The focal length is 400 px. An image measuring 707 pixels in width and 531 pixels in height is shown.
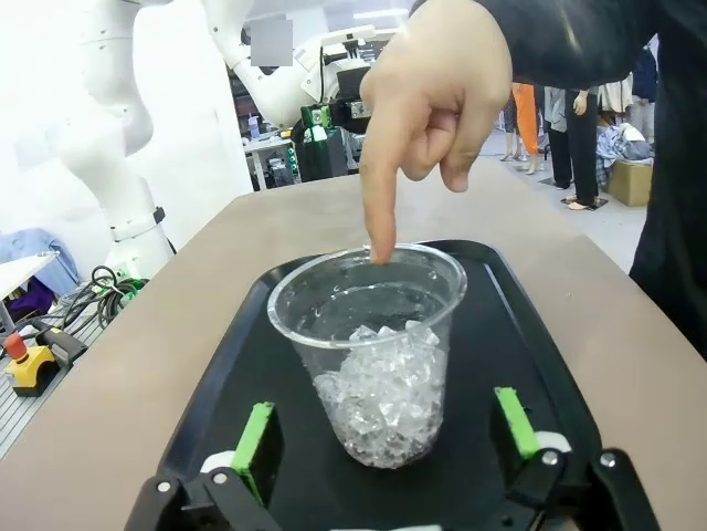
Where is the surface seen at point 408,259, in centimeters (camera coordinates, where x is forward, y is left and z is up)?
(21.0, -2.9, 1.0)

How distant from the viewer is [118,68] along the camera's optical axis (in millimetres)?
560

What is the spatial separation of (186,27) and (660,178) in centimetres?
174.7

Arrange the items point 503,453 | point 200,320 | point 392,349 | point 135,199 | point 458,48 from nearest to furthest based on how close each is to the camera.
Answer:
point 503,453 → point 392,349 → point 458,48 → point 200,320 → point 135,199

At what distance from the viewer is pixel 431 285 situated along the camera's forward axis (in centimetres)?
19.7

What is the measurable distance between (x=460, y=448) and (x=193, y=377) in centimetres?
22.8

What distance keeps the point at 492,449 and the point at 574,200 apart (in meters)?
3.136

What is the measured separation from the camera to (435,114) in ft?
0.691

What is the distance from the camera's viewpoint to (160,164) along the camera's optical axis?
162.0 centimetres

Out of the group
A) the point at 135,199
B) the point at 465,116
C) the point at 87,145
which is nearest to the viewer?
the point at 465,116

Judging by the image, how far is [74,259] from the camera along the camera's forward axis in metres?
1.893

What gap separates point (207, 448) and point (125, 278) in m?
0.581

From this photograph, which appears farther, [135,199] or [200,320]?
[135,199]

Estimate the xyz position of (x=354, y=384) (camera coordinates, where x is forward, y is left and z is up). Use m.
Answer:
(0.165, 0.000, -0.045)

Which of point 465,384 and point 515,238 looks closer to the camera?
point 465,384

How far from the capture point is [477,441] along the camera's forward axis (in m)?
0.215

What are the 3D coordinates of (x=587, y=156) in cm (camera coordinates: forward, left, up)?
(254.1, -177.2, 92.3)

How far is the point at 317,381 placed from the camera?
17.6cm

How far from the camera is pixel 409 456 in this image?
0.202 meters

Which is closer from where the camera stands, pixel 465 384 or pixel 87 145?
pixel 465 384

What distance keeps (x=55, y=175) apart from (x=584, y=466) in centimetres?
237.6

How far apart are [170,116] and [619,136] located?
3367 millimetres

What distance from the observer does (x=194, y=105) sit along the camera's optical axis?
59.26 inches
